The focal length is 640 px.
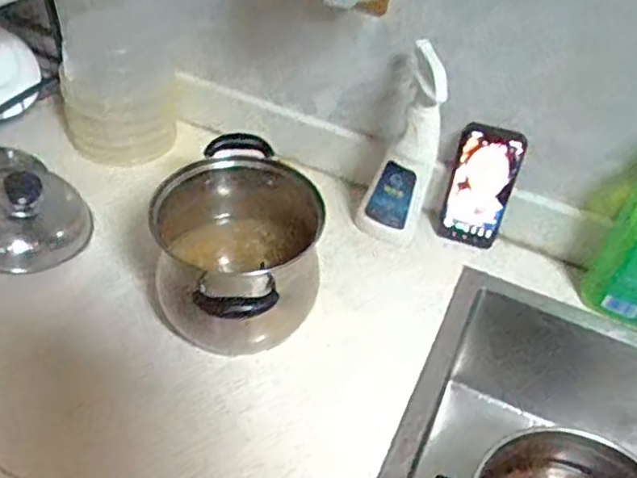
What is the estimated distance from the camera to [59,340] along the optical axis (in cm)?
72.0

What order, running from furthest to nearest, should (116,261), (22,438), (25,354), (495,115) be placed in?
1. (495,115)
2. (116,261)
3. (25,354)
4. (22,438)

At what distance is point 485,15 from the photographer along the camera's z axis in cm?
79.3

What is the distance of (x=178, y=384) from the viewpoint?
69.1 centimetres

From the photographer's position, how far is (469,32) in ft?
2.648

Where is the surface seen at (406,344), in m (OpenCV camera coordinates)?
(0.105, 0.126, 0.760)

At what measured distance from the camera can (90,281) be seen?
2.528ft

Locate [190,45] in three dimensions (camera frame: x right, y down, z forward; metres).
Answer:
(-0.183, -0.276, 0.908)

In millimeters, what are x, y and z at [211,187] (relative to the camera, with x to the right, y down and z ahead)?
(-127, -61, 754)

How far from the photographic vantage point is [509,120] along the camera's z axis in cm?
89.8

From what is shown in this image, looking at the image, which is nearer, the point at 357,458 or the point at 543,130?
the point at 357,458

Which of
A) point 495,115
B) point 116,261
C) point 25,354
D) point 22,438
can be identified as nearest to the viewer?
point 22,438

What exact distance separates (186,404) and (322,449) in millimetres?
151

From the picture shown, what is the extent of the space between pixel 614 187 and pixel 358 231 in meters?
0.339

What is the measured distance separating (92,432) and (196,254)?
247 mm

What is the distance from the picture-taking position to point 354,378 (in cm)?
72.5

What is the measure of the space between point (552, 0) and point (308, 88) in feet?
1.115

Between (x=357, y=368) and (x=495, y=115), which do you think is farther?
(x=495, y=115)

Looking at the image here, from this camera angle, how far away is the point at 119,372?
69.6cm

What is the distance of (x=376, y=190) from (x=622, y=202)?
0.316 metres

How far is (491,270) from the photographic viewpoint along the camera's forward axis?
88.2 cm

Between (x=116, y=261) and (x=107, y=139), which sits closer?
(x=116, y=261)

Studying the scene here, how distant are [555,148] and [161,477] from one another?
0.648m
